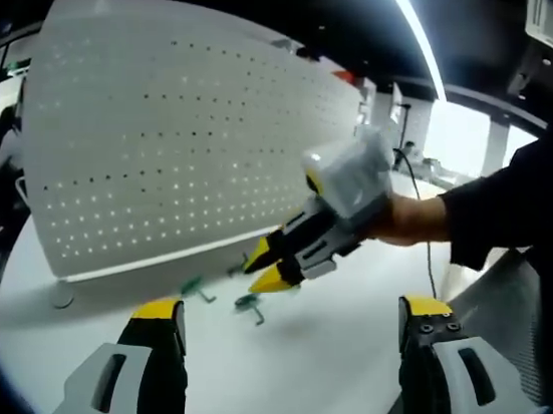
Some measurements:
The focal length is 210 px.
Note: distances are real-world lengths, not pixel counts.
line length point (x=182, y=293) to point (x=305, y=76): 43.7 cm
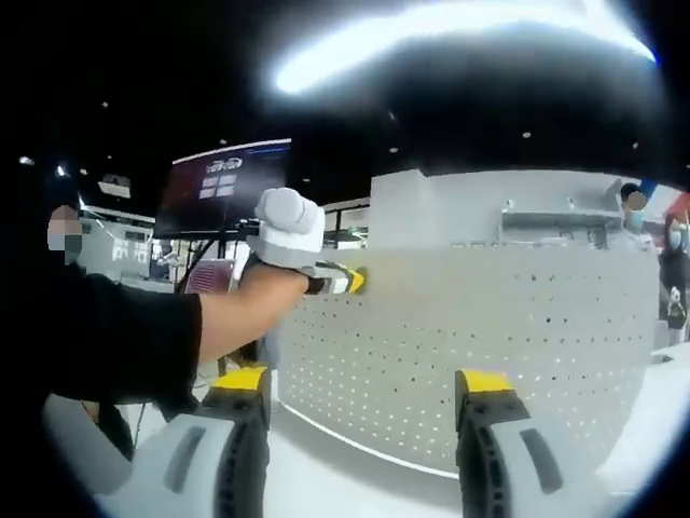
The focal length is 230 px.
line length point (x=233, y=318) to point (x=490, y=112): 253.2 cm
